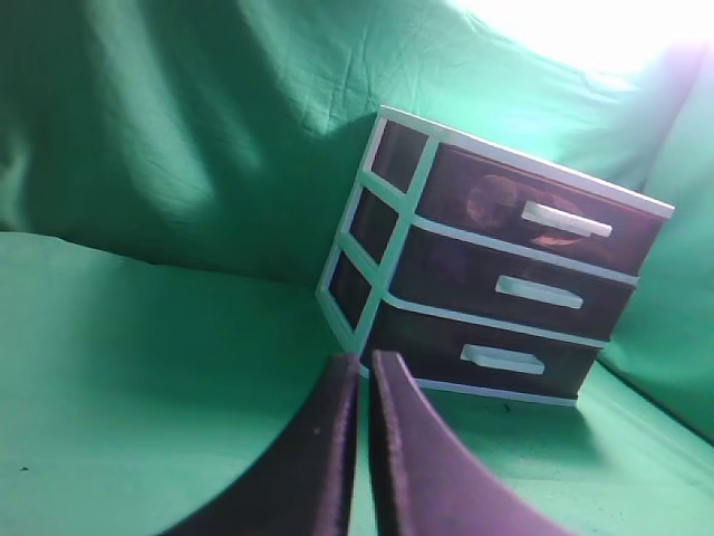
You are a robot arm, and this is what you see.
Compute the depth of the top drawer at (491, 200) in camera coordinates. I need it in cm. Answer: Around 59.0 cm.
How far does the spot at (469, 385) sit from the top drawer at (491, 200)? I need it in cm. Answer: Around 23.5 cm.
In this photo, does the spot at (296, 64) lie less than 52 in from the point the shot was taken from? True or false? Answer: True.
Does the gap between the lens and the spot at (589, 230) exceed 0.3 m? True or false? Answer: True.
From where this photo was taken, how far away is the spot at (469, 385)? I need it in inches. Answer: Around 26.5 in.
